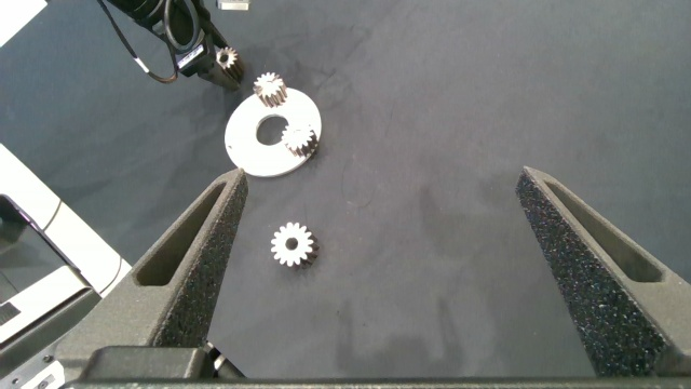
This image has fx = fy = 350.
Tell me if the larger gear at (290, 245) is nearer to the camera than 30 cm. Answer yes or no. No
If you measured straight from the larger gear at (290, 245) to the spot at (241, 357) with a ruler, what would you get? 13.8 cm
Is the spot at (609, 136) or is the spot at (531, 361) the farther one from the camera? The spot at (609, 136)
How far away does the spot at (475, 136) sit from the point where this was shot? 44.7 cm
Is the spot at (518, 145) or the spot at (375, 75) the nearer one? The spot at (518, 145)
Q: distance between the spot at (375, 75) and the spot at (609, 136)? 30.7 cm
